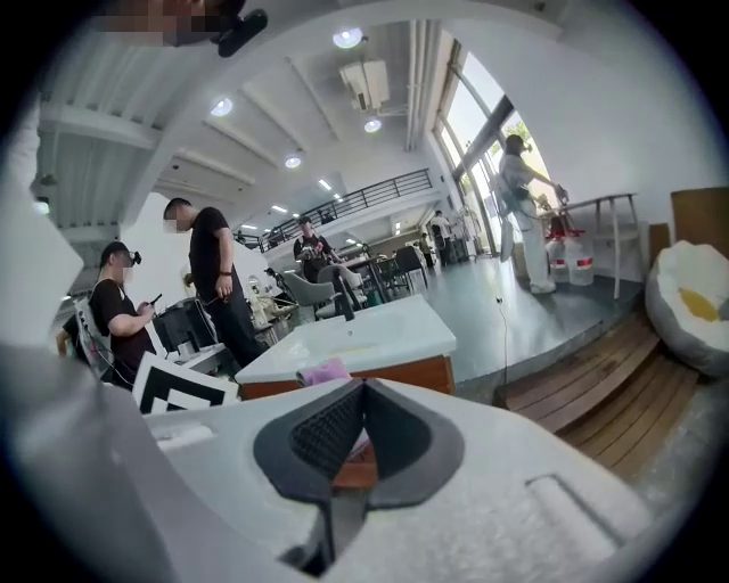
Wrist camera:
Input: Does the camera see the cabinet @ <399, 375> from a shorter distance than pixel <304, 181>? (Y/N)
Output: Y.
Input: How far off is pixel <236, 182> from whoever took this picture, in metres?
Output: 4.489
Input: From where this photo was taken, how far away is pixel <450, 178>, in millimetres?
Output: 4439
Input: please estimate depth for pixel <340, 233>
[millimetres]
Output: 6318
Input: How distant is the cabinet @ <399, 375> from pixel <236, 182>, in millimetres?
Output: 7301
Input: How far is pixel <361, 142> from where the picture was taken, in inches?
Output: 200.0
